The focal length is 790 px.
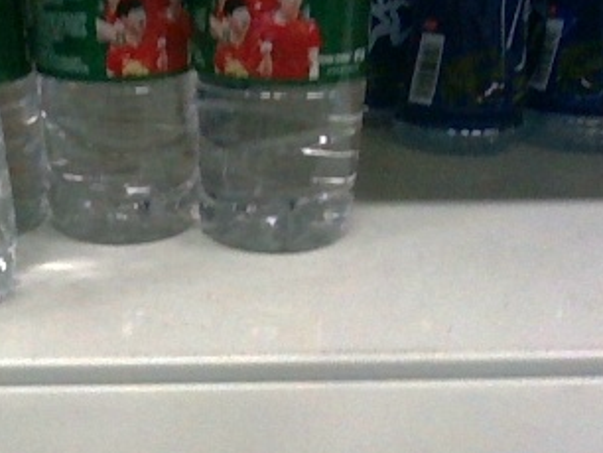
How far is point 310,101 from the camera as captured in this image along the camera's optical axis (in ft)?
0.93

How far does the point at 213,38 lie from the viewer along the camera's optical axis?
28.0 centimetres

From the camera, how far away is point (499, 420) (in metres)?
0.24

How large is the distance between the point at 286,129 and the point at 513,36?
0.639ft

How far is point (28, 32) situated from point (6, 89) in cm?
2.2

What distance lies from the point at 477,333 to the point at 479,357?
0.045ft

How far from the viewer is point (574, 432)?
24.3 centimetres

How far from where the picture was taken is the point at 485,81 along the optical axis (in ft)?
1.44

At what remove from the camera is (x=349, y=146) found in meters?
0.31

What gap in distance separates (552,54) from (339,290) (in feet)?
0.79

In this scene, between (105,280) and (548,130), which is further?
(548,130)

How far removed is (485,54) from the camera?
1.422ft

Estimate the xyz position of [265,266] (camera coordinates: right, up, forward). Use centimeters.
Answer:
(-1.4, -1.5, 29.4)

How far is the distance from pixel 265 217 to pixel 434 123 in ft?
0.57

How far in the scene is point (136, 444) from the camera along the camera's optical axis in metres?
0.22

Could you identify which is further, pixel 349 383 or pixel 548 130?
pixel 548 130

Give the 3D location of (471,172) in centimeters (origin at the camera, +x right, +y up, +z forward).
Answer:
(8.5, 2.6, 42.1)

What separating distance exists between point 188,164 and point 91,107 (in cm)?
4.5

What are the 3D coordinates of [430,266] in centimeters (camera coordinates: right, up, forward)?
(4.7, -1.6, 30.2)

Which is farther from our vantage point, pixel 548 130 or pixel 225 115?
pixel 548 130

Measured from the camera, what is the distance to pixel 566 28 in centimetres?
44.9
